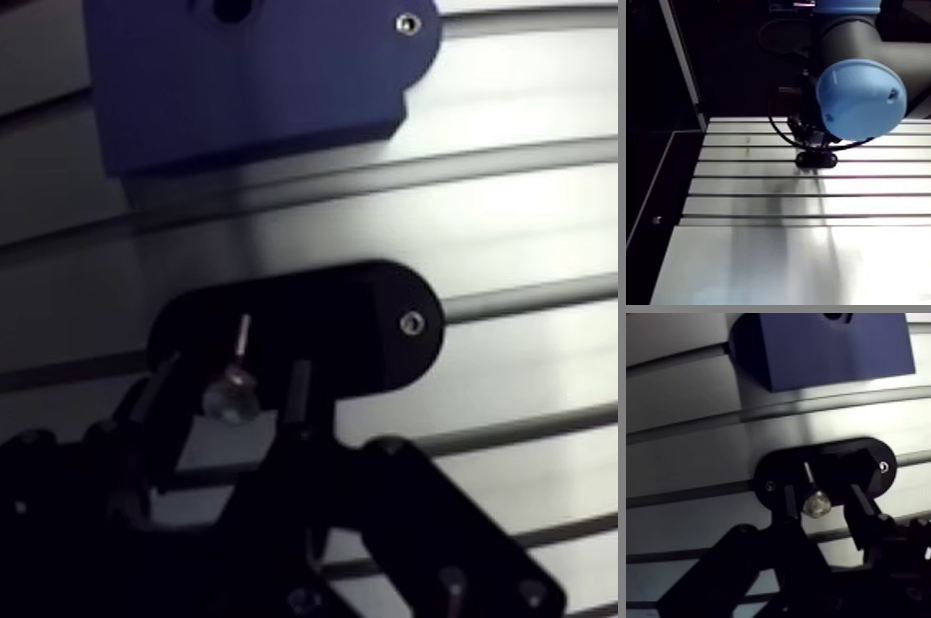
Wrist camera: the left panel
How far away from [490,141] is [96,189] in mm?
141

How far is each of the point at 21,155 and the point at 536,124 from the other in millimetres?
189

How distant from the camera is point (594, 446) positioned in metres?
0.223

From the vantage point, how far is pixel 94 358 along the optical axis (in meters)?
0.238

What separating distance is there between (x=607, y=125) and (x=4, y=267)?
233 millimetres

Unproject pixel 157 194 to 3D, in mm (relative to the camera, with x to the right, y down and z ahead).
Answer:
(-54, -41, 218)

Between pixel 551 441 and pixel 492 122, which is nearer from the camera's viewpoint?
pixel 492 122

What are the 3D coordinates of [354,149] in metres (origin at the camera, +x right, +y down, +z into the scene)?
(0.015, -0.055, 0.211)

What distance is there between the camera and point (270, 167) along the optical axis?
0.705 feet

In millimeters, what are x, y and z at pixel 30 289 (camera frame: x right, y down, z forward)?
(-109, -8, 229)

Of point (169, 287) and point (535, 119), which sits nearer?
point (535, 119)

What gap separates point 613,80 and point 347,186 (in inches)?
4.13

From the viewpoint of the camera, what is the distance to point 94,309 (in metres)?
0.228

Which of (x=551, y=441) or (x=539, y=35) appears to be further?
(x=551, y=441)

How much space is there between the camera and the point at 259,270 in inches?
8.67

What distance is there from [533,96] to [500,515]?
159mm

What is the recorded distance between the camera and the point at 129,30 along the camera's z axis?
139mm

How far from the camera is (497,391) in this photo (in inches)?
8.73

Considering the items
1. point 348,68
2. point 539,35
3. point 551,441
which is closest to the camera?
point 348,68

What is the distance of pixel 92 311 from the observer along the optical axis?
228mm

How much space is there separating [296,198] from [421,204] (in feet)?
0.142

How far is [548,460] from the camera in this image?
0.740 ft

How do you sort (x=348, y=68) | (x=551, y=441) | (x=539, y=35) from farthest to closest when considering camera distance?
1. (x=551, y=441)
2. (x=539, y=35)
3. (x=348, y=68)
